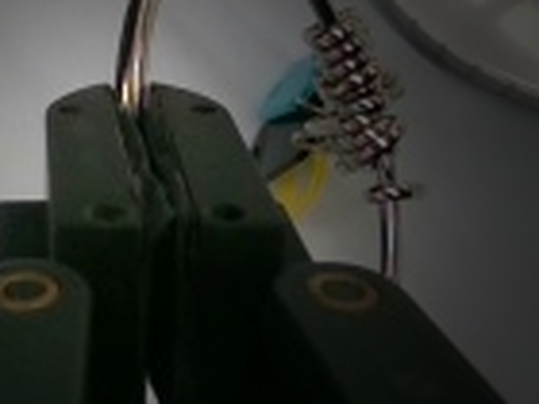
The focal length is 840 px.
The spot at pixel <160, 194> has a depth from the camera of 0.09 m.
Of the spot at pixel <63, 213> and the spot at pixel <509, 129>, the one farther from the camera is the spot at pixel <509, 129>.
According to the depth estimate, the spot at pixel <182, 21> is 0.27 m from the camera.
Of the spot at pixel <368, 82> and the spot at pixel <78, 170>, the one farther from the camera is the spot at pixel <368, 82>.
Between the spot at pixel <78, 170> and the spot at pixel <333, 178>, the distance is 0.18 m.
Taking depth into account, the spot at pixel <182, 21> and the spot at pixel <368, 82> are 0.10 m apart.
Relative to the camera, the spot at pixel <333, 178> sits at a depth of 0.26 m.
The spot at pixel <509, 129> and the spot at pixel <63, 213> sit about 0.20 m from each other.
